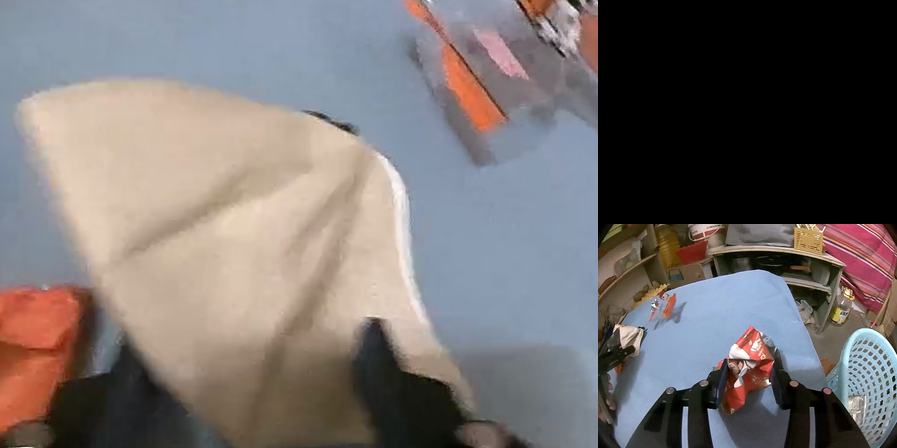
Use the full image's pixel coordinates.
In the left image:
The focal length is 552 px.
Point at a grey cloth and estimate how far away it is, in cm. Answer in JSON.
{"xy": [224, 226], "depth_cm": 10.4}
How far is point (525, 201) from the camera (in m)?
0.159
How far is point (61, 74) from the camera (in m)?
0.189
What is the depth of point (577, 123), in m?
0.184
